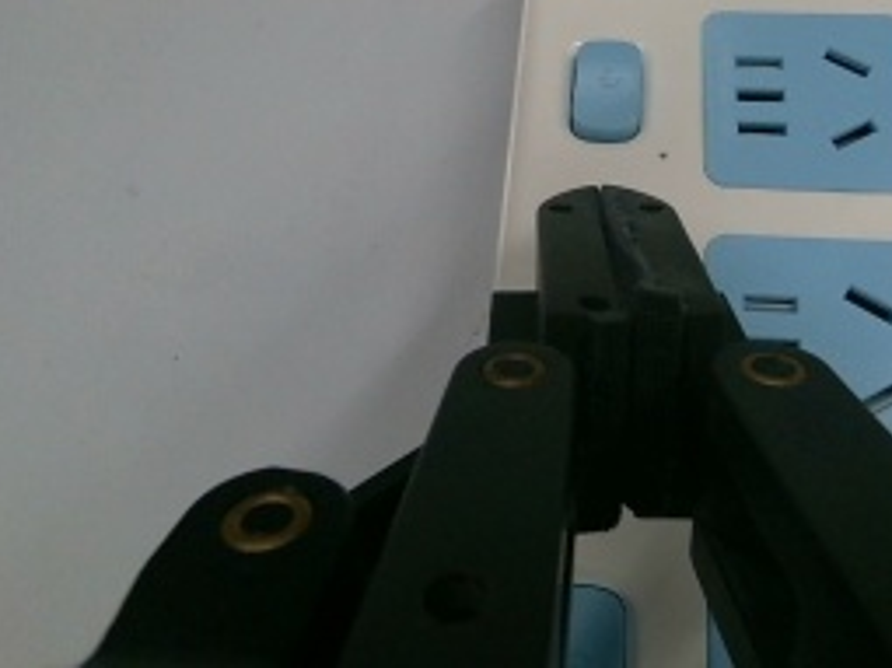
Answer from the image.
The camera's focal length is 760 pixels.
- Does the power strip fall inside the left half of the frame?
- no
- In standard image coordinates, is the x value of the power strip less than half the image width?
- no
